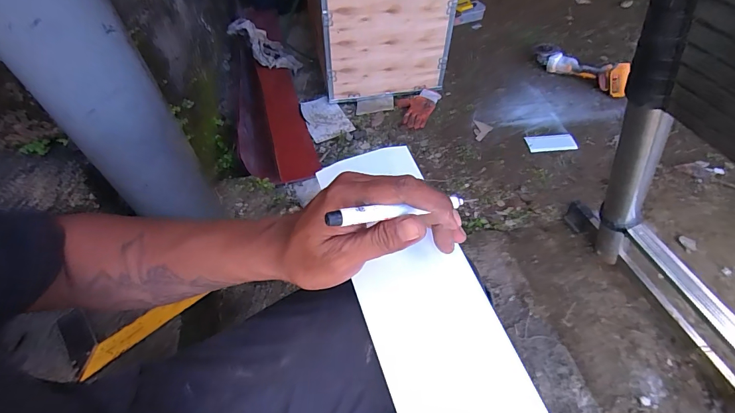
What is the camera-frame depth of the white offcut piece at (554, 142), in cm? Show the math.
Edges: (526, 145), (575, 141)
Actual span parallel to the image plane: about 17.1 cm
Apparent span = sqrt((575 - 526)^2 + (145 - 141)^2) = 49 px
Focal length: about 370 px
Distance from the camera = focal length * actual span / apparent span = 370 * 17.1 / 49 = 129.1 cm
